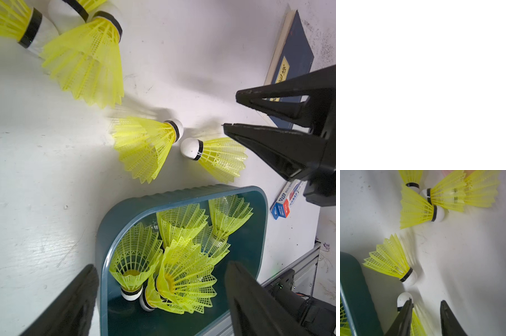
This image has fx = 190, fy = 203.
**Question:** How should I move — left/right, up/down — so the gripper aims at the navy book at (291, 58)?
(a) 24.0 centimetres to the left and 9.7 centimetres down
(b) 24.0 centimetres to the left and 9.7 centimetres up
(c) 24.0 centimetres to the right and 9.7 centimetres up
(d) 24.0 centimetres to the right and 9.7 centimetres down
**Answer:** (c)

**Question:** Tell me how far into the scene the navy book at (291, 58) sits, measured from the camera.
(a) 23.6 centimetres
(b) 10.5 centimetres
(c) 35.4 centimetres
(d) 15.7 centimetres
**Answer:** (c)

